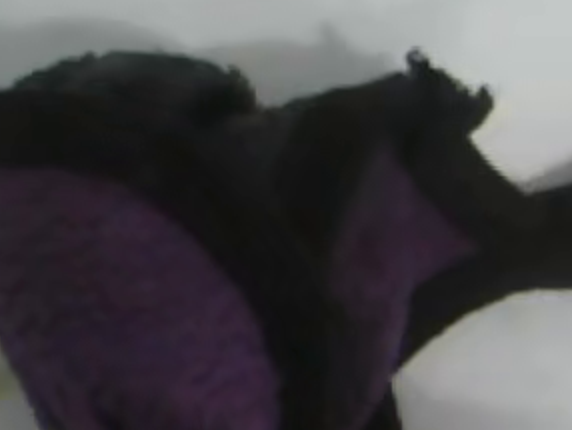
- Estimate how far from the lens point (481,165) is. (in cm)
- 14.2 centimetres
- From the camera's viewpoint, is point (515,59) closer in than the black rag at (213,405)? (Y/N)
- N
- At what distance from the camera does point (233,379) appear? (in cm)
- 10.3 centimetres
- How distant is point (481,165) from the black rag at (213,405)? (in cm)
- 5.8 centimetres
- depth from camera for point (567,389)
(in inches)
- 5.5 inches
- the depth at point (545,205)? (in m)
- 0.142 metres
